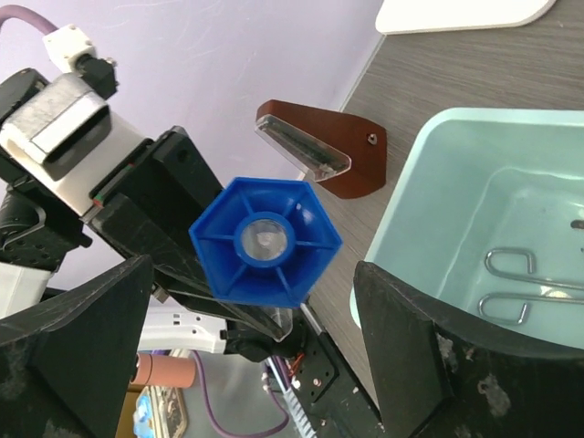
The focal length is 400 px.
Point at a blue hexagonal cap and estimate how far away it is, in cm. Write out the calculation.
Position in the image: (263, 233)
Edge pixels: (191, 237), (340, 247)
Apparent size = √((340 - 191)² + (247 - 237)²) = 149 px
Physical size ≈ 5.7 cm
Distance = focal length × physical size / apparent size = 400 × 5.7 / 149 = 15.3 cm
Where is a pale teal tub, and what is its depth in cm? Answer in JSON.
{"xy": [513, 171], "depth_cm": 38.7}
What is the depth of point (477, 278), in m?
0.422
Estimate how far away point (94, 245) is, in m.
0.769
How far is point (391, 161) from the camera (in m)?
0.582
